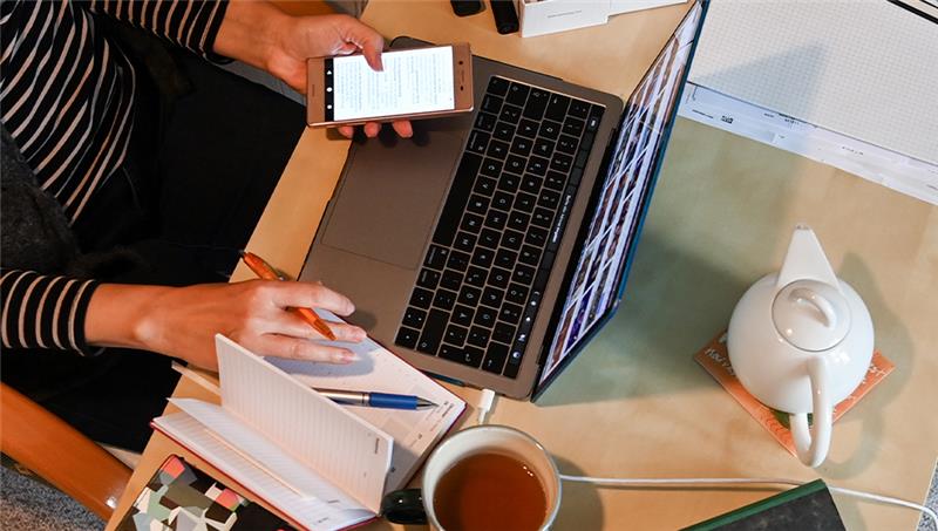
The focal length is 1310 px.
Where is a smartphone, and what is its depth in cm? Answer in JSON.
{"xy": [389, 86], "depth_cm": 123.1}
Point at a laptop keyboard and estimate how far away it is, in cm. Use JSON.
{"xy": [500, 229], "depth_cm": 120.0}
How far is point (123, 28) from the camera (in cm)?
138.0
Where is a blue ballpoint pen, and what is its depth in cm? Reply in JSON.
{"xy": [375, 399], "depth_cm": 113.3}
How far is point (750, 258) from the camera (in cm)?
120.1
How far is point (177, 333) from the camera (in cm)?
119.2
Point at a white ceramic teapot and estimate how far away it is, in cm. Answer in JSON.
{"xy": [802, 342], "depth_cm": 104.0}
